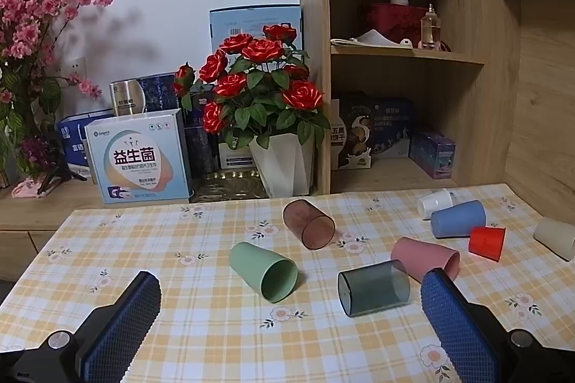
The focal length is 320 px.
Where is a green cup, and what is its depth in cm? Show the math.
Location: (277, 276)
Endpoints: (252, 289), (270, 250)
Size in pixels = √((270 − 252)² + (289 − 250)²) = 43 px
Physical size ≈ 6.4 cm
Depth = focal length × physical size / size in pixels = 320 × 6.4 / 43 = 47.6 cm
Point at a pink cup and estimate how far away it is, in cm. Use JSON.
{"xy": [420, 257], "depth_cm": 46.8}
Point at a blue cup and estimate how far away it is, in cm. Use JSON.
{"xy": [454, 222], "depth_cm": 56.7}
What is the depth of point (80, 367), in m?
0.06
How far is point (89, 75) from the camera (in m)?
0.95
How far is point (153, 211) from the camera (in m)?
0.74
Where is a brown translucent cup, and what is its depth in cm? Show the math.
Location: (306, 222)
Endpoints: (289, 203), (328, 243)
Size in pixels = √((328 − 289)² + (243 − 203)²) = 56 px
Physical size ≈ 10.7 cm
Depth = focal length × physical size / size in pixels = 320 × 10.7 / 56 = 61.1 cm
